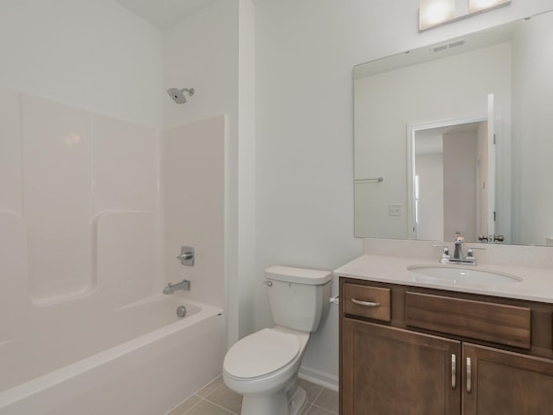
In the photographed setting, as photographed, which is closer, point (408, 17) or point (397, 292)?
point (397, 292)

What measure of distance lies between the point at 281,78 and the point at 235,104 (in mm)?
382

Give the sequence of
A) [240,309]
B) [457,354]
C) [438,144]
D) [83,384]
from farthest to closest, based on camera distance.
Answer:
[240,309], [438,144], [83,384], [457,354]

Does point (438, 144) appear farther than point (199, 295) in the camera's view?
No

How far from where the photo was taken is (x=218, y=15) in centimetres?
212

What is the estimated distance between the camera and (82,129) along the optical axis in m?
1.93

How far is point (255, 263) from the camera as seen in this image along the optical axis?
214 centimetres

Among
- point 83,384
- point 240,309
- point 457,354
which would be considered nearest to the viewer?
point 457,354

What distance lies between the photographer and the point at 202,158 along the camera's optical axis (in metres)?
2.15

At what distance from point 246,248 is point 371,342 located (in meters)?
1.12

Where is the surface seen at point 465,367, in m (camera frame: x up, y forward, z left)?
(-0.58, 0.99, -0.68)

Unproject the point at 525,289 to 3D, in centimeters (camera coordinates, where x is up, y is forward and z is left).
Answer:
(-28, 96, -86)

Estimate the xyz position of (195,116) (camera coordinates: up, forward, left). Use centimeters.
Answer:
(74, 226, 65)

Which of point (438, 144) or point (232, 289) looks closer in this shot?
point (438, 144)

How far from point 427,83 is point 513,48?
38cm

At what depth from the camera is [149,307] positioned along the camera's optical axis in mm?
2221

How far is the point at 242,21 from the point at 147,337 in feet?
7.15

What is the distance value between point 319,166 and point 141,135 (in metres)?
1.50

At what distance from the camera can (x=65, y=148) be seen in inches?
72.6

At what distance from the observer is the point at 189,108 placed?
231 cm

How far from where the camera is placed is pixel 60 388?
1.16 m

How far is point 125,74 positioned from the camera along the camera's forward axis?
223 cm

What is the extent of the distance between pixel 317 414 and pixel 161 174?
2.10 metres
